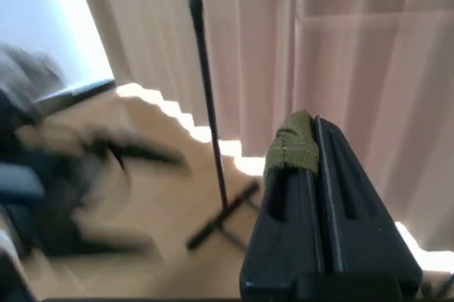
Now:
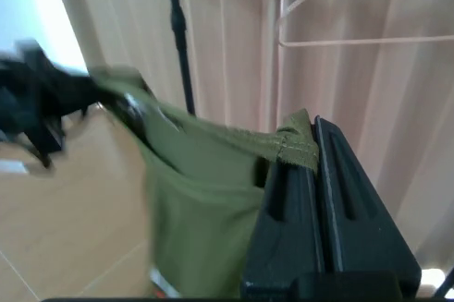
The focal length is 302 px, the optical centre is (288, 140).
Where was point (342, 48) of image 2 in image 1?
[359, 28]
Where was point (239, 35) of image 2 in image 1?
[254, 17]
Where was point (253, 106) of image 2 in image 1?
[269, 89]
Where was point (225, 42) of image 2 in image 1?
[240, 25]
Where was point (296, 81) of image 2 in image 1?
[312, 63]
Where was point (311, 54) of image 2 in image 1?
[327, 35]
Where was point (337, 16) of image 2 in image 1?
out of view
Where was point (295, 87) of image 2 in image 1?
[311, 69]
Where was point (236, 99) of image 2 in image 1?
[251, 82]
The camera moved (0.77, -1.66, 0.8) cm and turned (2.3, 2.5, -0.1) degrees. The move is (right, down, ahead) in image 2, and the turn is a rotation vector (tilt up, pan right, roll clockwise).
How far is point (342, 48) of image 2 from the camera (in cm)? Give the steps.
Same point in image 1: (359, 28)
Lens distortion: small
Corrected for the turn = (359, 28) rotated by (-2.3, -2.5, 0.1) degrees = (345, 43)
Parallax in y = 43 - 48 = -5 px, too small to triangulate
Depth by eye ≈ 72.9 cm
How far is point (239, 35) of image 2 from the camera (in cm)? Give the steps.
Same point in image 1: (254, 17)
Lens distortion: small
Corrected for the turn = (254, 17) rotated by (-2.3, -2.5, 0.1) degrees = (241, 30)
Parallax in y = 30 - 35 = -5 px, too small to triangulate
Depth by eye ≈ 83.7 cm
